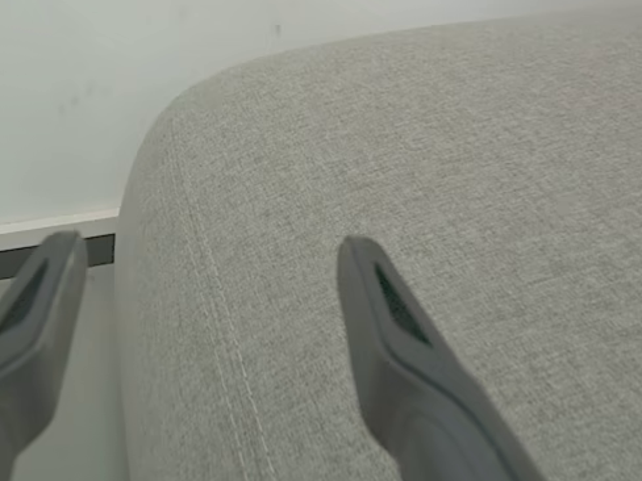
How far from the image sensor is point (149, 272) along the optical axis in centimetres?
27.3

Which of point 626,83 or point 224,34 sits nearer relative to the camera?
point 626,83

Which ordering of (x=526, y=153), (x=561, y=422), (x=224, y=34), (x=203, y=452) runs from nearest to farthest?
(x=561, y=422) → (x=203, y=452) → (x=526, y=153) → (x=224, y=34)

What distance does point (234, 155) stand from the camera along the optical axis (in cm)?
27.9

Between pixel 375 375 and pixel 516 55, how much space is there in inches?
10.45

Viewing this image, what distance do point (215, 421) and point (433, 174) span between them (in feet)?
0.387

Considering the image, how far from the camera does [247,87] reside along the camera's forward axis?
324 mm

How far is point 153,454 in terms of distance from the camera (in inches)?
8.89

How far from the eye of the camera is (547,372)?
0.585 ft

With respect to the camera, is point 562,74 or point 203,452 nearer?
point 203,452

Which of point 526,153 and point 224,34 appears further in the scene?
point 224,34

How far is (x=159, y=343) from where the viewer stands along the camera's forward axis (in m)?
0.246

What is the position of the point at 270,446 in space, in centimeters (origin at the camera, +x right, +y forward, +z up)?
(-1.5, 18.3, -5.8)

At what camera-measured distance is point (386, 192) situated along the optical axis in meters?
0.239

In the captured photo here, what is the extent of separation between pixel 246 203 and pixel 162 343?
64 millimetres

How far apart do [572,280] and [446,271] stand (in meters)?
0.035

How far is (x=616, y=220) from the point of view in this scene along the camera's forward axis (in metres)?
0.218

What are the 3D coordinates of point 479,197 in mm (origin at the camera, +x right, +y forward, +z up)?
(53, 231, 15)

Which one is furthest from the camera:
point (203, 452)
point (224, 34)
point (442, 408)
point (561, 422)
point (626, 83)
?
point (224, 34)

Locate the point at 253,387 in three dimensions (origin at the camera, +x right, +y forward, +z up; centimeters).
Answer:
(-2.1, 19.8, -4.5)

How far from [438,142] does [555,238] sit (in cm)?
6.4

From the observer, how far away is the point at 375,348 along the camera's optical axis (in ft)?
0.282

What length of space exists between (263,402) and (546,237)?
10.3cm
